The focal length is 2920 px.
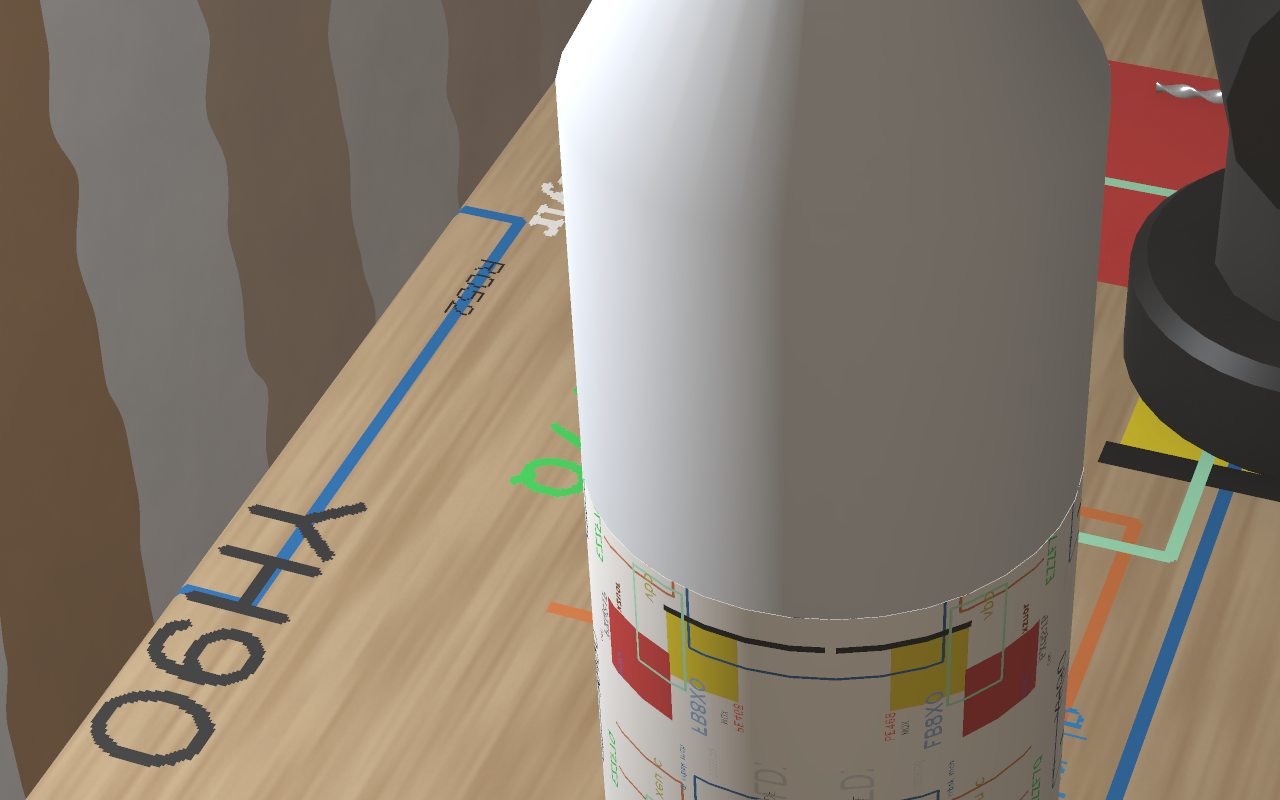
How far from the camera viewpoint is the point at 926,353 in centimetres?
44.5

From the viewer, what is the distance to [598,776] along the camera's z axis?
66.4 centimetres

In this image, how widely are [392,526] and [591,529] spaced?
0.750 feet

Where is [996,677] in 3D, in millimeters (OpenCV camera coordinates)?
(61, 48, 500)

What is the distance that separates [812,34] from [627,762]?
0.164 meters

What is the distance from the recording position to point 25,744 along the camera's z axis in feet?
4.130

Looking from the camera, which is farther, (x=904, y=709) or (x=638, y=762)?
(x=638, y=762)

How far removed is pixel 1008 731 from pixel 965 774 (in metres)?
0.011

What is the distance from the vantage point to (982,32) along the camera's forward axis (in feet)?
1.408

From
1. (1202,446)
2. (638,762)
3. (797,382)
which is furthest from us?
(1202,446)

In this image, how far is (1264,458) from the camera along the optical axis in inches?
28.53

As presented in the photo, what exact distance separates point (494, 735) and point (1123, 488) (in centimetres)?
17.4

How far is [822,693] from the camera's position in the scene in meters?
0.490

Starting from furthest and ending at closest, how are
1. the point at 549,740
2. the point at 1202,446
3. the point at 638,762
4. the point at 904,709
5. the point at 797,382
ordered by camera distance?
the point at 1202,446 → the point at 549,740 → the point at 638,762 → the point at 904,709 → the point at 797,382

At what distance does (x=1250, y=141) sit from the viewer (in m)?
0.669

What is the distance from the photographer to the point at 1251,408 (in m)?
0.717

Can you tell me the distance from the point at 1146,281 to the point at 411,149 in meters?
0.816

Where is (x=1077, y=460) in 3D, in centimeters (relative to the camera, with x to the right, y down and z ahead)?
(7.4, 1.0, 49.3)

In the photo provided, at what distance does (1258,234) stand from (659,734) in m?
0.268

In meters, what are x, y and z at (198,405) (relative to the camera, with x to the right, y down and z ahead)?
(-0.204, 0.003, 1.345)

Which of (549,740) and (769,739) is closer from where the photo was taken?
(769,739)

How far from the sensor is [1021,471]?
1.552 ft
